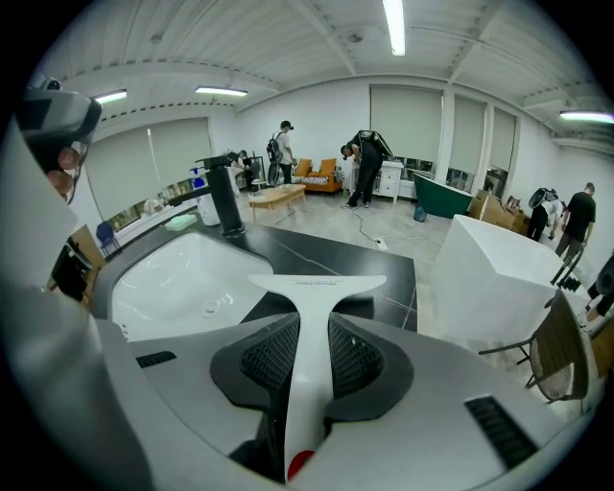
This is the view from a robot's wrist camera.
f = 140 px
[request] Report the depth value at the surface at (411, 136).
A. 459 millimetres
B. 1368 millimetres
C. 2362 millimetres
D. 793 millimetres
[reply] C
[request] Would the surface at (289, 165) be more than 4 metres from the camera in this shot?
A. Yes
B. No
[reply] B
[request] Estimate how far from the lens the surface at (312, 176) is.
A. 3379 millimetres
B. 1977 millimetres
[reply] A
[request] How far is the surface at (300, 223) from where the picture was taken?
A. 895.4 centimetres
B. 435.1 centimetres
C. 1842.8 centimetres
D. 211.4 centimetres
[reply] D
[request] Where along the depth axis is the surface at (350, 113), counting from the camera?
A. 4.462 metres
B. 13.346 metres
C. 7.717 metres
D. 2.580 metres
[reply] D
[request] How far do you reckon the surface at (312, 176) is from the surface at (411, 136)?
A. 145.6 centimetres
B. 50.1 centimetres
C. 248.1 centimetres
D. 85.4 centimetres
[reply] C
